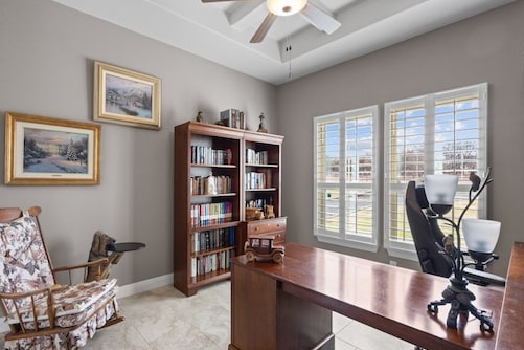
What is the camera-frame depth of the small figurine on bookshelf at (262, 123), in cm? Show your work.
Edge pixels: (263, 112), (261, 132)
Actual size parallel to the image plane: about 29.3 cm
Apparent size = sqrt((263 - 261)^2 + (132 - 112)^2) = 20 px
Focal length: about 270 px
Distance = focal length * actual size / apparent size = 270 * 29.3 / 20 = 395.6 cm
